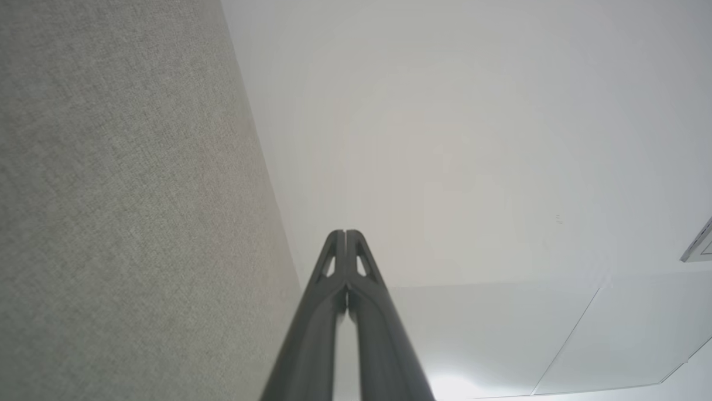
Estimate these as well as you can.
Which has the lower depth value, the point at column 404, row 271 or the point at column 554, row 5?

The point at column 554, row 5 is closer to the camera.

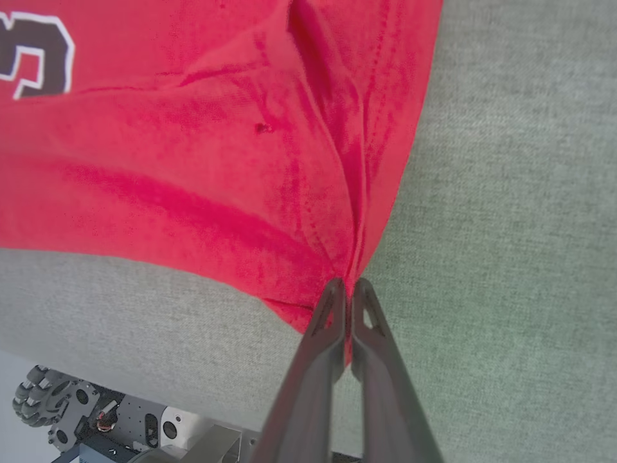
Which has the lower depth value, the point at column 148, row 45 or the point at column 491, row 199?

The point at column 491, row 199 is closer to the camera.

